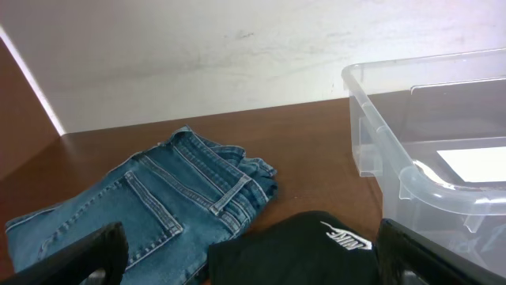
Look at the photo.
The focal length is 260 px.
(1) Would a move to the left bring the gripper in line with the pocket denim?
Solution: Yes
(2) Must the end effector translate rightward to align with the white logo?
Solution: Yes
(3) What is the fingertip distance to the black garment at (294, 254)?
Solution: 15.4 centimetres
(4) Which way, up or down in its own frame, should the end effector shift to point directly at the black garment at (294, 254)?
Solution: Down
